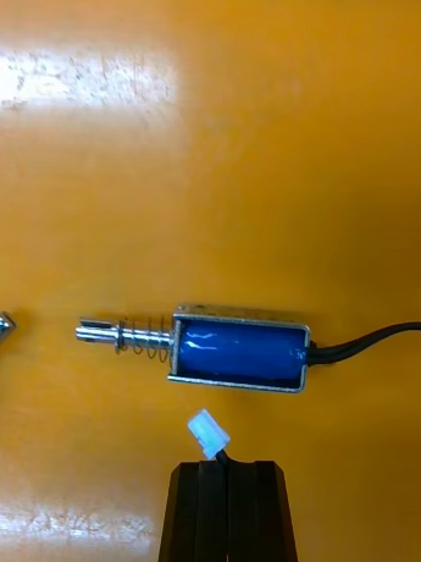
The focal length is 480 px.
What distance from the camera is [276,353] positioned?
0.345 ft

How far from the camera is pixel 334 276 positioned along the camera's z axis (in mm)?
115

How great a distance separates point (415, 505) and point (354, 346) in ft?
0.188

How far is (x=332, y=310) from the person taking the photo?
4.60 inches

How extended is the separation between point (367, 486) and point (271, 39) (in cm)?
11.4

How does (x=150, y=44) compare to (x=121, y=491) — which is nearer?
(x=150, y=44)

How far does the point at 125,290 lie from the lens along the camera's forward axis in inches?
4.57

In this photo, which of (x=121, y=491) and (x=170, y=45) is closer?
(x=170, y=45)

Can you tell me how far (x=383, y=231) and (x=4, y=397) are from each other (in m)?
0.101

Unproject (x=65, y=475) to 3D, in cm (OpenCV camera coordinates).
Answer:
(-3.7, 5.0, 12.7)

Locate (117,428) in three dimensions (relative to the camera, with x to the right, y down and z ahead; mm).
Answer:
(-23, 37, 124)

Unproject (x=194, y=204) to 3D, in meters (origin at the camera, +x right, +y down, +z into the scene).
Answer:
(-0.004, -0.018, 0.112)

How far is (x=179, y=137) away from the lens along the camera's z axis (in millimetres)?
108

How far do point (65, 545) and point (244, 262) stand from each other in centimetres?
8.9

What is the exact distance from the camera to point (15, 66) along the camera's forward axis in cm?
10.5

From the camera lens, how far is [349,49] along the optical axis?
0.104 m

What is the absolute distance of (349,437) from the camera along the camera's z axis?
0.408 feet

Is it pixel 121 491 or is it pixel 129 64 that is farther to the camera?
pixel 121 491

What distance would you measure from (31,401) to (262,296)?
0.207 ft

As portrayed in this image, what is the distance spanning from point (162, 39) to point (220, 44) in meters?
0.013

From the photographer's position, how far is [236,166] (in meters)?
0.110
